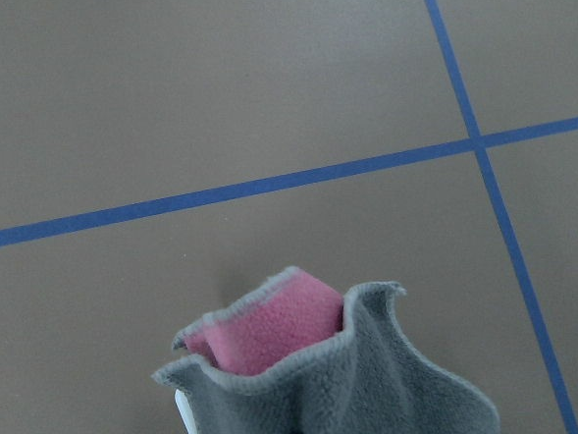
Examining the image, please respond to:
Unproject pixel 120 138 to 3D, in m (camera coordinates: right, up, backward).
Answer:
(-0.111, 0.052, -0.300)

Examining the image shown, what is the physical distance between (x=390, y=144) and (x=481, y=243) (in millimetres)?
98

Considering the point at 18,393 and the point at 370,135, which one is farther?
the point at 370,135

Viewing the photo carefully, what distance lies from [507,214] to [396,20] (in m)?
0.173

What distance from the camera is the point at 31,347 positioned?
0.868 ft

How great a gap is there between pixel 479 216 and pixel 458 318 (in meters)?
0.077

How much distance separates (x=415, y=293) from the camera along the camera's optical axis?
0.318m

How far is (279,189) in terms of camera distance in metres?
0.314

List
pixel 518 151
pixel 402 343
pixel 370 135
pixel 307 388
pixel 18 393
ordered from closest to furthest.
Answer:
1. pixel 307 388
2. pixel 402 343
3. pixel 18 393
4. pixel 370 135
5. pixel 518 151

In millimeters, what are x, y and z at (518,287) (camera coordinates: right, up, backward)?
(167, -51, -334)

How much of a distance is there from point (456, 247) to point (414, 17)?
0.186m

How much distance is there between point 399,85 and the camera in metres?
0.349

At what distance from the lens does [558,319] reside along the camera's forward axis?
335 millimetres

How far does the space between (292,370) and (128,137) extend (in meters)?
0.216

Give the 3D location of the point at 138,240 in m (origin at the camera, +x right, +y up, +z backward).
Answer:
(-0.095, -0.015, -0.289)

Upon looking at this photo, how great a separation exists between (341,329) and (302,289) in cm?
1.9

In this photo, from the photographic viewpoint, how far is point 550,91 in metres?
0.376

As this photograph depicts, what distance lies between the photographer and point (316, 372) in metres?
0.144

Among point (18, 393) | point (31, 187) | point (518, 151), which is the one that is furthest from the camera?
point (518, 151)

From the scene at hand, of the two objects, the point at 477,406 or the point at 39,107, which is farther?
the point at 39,107

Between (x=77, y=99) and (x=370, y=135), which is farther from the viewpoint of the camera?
(x=370, y=135)

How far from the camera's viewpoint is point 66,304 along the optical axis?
0.895 ft

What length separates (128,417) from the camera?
0.267 m
